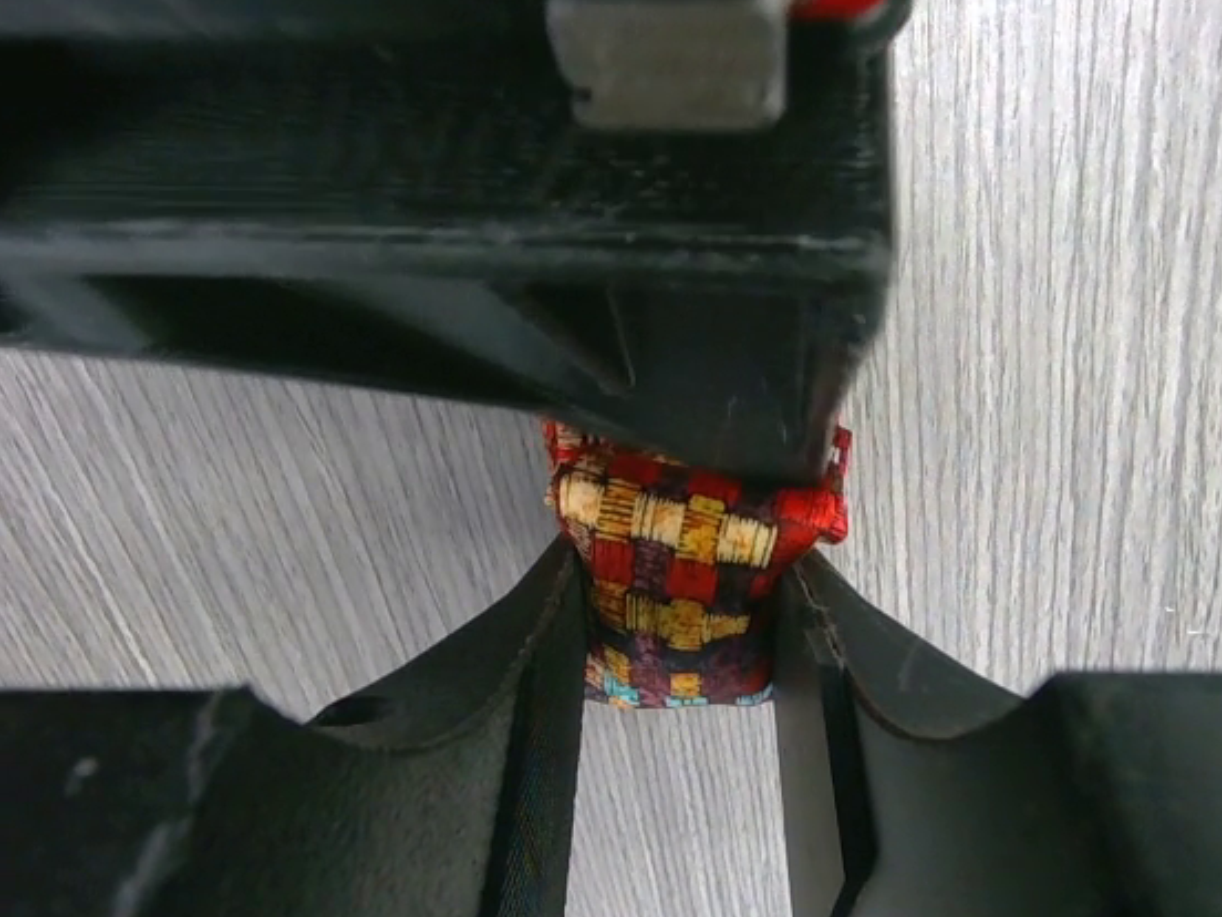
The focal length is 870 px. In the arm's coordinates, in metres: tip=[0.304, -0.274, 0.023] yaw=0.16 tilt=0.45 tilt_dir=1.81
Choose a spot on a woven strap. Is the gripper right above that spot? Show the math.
Woven strap: at (685, 545)
Going straight down, the gripper lands at: (688, 540)
Error right in the picture ≈ 0.001 m
Error up in the picture ≈ 0.014 m
Picture right, in the arm's axes = (cos(yaw), sin(yaw)) = (cos(0.16), sin(0.16)) = (0.987, 0.159)
Picture up, in the arm's axes = (-sin(yaw), cos(yaw)) = (-0.159, 0.987)
Move = error right · picture right + error up · picture up = 0.001 · (0.987, 0.159) + 0.014 · (-0.159, 0.987) = (-0.001, 0.014) m
Goal = tip + move = (0.304, -0.274) + (-0.001, 0.014) = (0.303, -0.260) m
Length of the move = √((-0.001)² + 0.014²) = 0.014 m
Lined up (within 0.02 m)? 0.014 < 0.02, so yes
